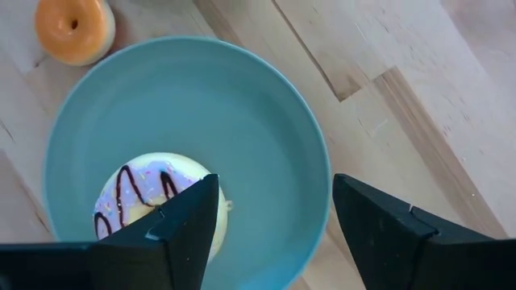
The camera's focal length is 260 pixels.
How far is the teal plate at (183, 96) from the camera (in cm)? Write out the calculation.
Actual span ≈ 18.2 cm
Edge pixels: (60, 113), (328, 204)
Span in the image = √((328 − 60)² + (204 − 113)²) = 283 px
Distance = focal length × actual span ÷ span in the image = 260 × 18.2 ÷ 283 = 16.7 cm
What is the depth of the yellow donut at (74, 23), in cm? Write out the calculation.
Actual span ≈ 4.8 cm
Edge pixels: (36, 32), (114, 32)
Span in the image = 114 − 36 = 78 px
Distance = focal length × actual span ÷ span in the image = 260 × 4.8 ÷ 78 = 16.0 cm
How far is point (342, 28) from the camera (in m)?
0.173
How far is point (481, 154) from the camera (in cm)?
17.2
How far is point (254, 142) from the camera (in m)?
0.179
